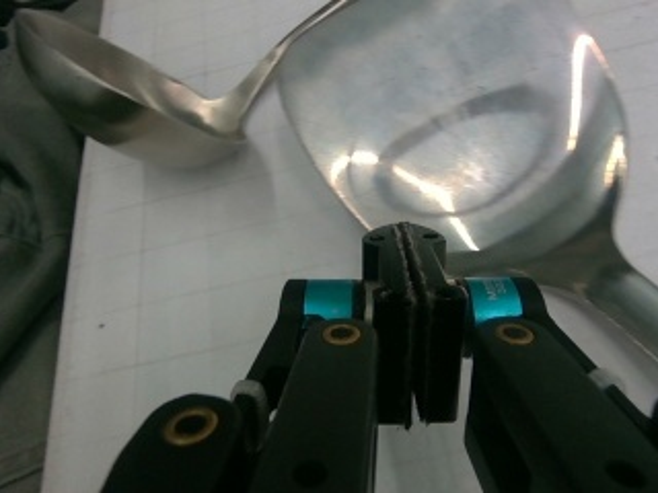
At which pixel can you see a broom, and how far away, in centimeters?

I'd need a view that shows the broom, and this one doesn't.

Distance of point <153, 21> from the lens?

21 cm

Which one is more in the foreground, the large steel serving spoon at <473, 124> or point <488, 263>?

Point <488, 263>

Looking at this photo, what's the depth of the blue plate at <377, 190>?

This image doesn't seem to have a blue plate in it.

